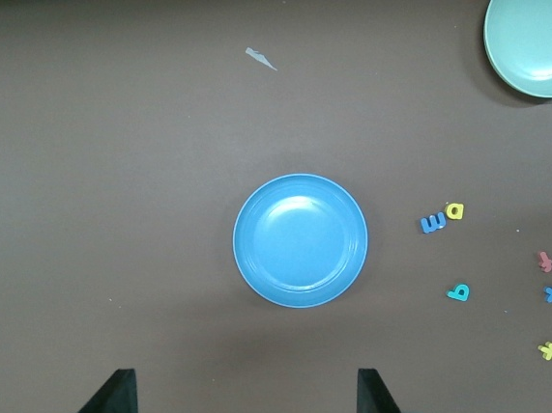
Q1. I want to know how far the blue plate at 300,238 is from the camera. Tell me briefly.
A1. Looks like 564 millimeters.

Q2. How far must I translate sideways so my jaws align with the blue plate at 300,238? Tell me briefly.
A2. It's 52 millimeters right.

Q3. Figure out if the end effector must move up or down in its own image frame to point at the blue plate at 300,238. Tell me briefly.
A3. Move the hand up.

